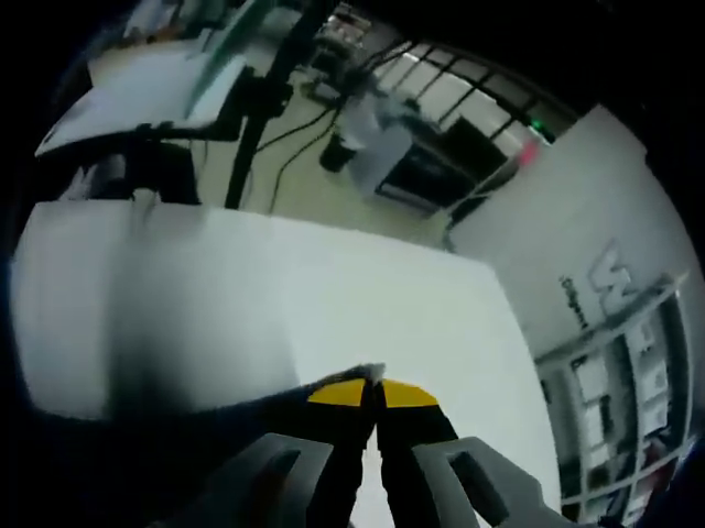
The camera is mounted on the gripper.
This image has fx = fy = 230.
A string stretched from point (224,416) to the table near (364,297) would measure two hundred twenty-four millimetres.
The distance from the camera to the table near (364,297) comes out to three hundred thirteen millimetres.
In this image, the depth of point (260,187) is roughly one thousand four hundred twenty-nine millimetres.
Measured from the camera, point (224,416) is one hundred forty-four millimetres away.
